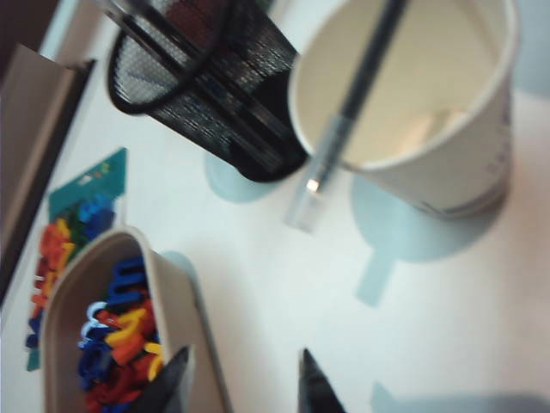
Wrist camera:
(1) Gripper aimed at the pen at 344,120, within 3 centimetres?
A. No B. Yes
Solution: A
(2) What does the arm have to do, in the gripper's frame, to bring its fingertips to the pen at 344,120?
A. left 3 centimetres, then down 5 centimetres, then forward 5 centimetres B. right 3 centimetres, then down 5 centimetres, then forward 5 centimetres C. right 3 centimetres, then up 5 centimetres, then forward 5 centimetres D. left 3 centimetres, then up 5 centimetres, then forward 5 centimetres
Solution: C
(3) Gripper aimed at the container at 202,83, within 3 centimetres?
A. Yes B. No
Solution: B
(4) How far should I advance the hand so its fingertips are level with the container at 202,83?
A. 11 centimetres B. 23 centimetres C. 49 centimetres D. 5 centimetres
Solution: A
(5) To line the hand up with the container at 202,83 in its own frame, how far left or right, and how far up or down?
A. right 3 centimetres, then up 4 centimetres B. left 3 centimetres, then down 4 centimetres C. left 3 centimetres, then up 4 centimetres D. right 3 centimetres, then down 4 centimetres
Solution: C
